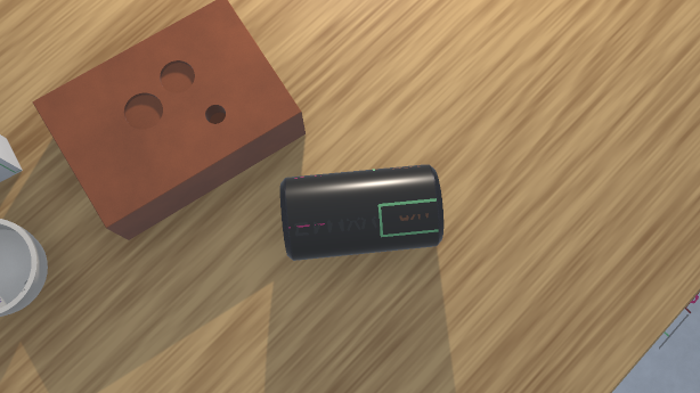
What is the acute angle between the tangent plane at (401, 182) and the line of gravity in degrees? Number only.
65
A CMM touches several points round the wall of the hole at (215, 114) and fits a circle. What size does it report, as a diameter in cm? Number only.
1.6
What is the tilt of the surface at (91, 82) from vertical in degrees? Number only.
90
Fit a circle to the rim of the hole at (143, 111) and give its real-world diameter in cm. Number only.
3.0
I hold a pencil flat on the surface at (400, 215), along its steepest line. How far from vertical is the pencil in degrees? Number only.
69
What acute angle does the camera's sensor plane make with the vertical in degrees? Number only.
77
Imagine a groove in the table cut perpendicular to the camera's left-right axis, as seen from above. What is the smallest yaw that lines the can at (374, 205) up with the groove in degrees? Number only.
83
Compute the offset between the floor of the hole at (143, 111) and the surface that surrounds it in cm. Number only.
0.4
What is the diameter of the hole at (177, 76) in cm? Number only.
2.7
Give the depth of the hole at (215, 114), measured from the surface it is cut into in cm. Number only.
1.8
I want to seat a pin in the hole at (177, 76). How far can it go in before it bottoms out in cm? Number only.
0.4
